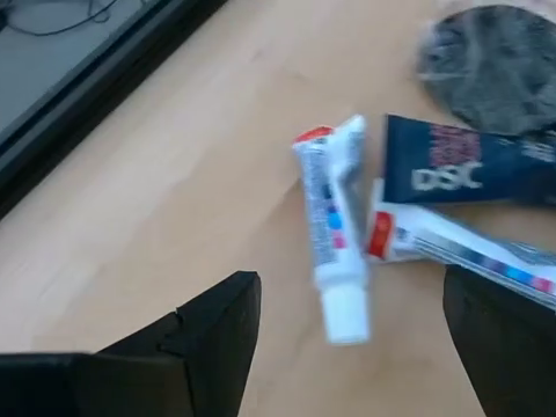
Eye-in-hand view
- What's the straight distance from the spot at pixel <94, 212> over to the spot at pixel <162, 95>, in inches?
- around 2.8 in
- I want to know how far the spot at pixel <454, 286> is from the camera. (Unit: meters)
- around 0.093 m
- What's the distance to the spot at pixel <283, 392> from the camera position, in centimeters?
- around 14.1 cm
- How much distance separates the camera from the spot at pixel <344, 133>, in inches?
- around 6.3 in
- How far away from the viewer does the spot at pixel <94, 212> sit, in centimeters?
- around 19.0 cm
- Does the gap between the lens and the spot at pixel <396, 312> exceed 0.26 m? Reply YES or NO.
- NO
